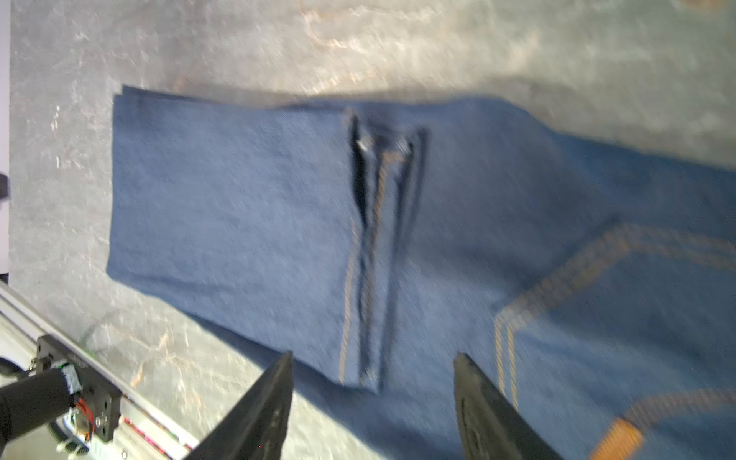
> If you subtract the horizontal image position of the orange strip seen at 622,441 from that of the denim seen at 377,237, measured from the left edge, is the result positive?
no
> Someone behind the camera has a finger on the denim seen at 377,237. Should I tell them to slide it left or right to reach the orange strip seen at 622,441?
right
